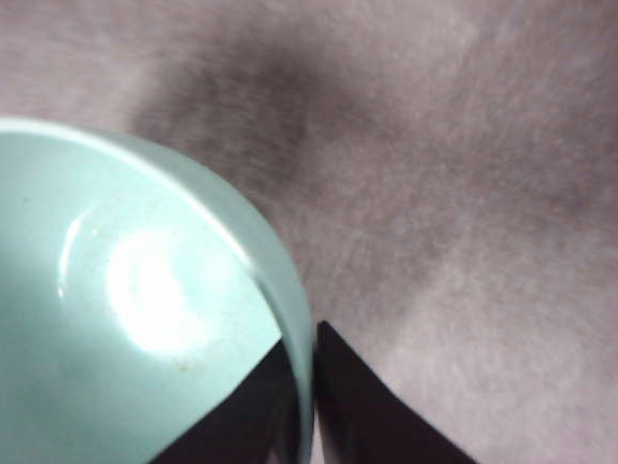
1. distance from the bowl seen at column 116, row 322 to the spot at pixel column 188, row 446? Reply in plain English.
The bowl seen at column 116, row 322 and the spot at pixel column 188, row 446 sit about 94 millimeters from each other.
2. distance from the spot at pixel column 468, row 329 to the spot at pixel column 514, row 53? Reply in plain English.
The spot at pixel column 468, row 329 and the spot at pixel column 514, row 53 sit about 88 millimeters from each other.
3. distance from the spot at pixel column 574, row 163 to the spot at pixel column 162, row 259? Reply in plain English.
The spot at pixel column 574, row 163 and the spot at pixel column 162, row 259 sit about 128 millimeters from each other.
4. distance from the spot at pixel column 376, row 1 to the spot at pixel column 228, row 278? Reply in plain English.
The spot at pixel column 376, row 1 and the spot at pixel column 228, row 278 sit about 98 millimeters from each other.
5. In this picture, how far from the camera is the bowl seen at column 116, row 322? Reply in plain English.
Along the camera's viewing axis, the bowl seen at column 116, row 322 is 155 millimeters out.
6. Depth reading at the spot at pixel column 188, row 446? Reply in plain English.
The spot at pixel column 188, row 446 has a depth from the camera of 72 millimeters.
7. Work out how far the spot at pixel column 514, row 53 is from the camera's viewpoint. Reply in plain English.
The spot at pixel column 514, row 53 is at a depth of 146 millimeters.
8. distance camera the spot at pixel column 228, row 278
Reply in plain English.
The distance from the camera to the spot at pixel column 228, row 278 is 146 millimeters.
